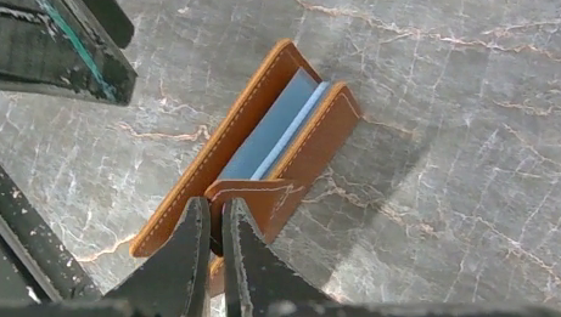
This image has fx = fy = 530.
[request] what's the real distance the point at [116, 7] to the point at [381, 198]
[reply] ~15.8 cm.
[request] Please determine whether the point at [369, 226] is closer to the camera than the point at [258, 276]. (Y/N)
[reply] N.
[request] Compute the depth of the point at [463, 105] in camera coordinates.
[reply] ~24.7 cm.
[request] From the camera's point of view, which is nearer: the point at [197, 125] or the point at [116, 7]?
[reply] The point at [116, 7].
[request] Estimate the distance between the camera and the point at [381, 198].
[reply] ~25.2 cm.
